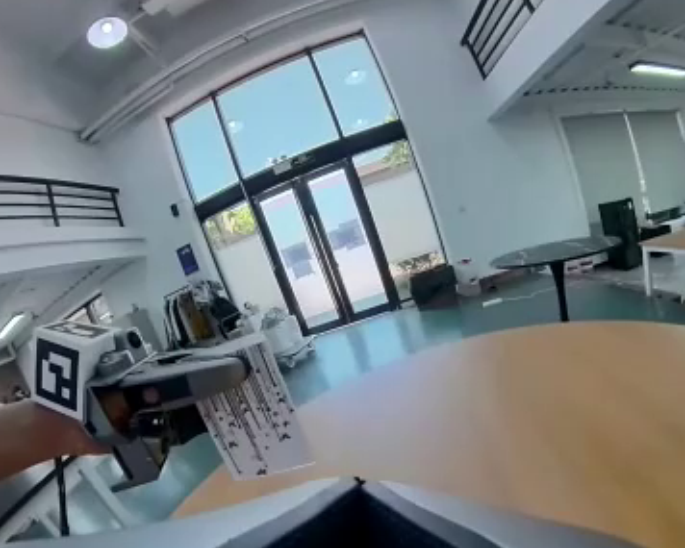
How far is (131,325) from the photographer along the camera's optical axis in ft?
13.885

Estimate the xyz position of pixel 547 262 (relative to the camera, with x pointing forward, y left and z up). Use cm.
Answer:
(133.3, -105.9, 10.4)

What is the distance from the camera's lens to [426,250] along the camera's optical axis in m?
4.355

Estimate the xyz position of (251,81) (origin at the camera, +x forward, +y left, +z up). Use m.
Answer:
(4.416, 1.463, 3.147)

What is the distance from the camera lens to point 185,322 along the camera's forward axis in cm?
403.3

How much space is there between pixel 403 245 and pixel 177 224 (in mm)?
3532

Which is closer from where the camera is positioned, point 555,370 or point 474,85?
point 555,370

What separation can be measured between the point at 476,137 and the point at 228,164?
3707 millimetres

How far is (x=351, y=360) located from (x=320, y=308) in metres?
1.661

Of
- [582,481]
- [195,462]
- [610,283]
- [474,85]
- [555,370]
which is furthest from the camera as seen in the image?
[474,85]

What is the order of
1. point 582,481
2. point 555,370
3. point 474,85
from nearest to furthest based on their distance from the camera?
point 582,481 < point 555,370 < point 474,85

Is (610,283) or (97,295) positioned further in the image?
(97,295)

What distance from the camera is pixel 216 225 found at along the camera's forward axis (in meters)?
4.612

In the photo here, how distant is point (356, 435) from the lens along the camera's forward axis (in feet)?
1.367

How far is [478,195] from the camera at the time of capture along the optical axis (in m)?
3.967

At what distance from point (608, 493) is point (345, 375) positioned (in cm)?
270.5

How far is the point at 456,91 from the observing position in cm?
386.9

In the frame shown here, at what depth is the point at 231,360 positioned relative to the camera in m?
0.222

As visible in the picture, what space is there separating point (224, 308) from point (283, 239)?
1388 millimetres

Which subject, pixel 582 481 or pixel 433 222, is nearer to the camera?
pixel 582 481

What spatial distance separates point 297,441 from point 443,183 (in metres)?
4.314

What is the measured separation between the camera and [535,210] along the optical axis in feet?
12.688

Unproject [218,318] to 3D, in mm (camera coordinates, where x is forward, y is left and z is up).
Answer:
(4098, 1834, -600)
